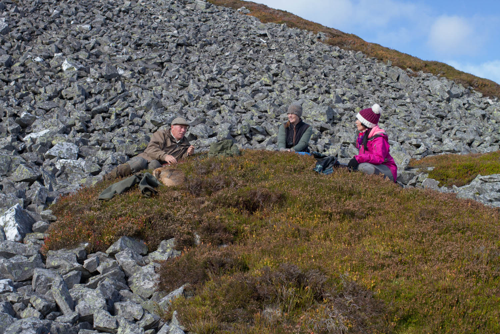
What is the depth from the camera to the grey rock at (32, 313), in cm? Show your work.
Edges: (20, 315), (43, 316)
Real size across the view ≈ 29.8 cm
Apparent size = sqrt((43 - 20)^2 + (316 - 315)^2) = 23 px
Focal length ≈ 350 px
Depth = focal length * real size / apparent size = 350 * 29.8 / 23 = 453.5 cm
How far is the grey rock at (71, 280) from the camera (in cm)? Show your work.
Edges: (64, 280), (81, 272)
Real size across the view ≈ 30.8 cm
Apparent size = sqrt((81 - 64)^2 + (280 - 272)^2) = 19 px
Depth = focal length * real size / apparent size = 350 * 30.8 / 19 = 567.4 cm
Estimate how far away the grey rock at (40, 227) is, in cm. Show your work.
Edges: (32, 226), (49, 226)
Real size across the view ≈ 35.9 cm
Apparent size = 49 - 32 = 17 px
Depth = focal length * real size / apparent size = 350 * 35.9 / 17 = 739.1 cm
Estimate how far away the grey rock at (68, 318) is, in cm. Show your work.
Edges: (54, 321), (78, 313)
Real size across the view ≈ 32.3 cm
Apparent size = sqrt((78 - 54)^2 + (321 - 313)^2) = 25 px
Depth = focal length * real size / apparent size = 350 * 32.3 / 25 = 452.2 cm
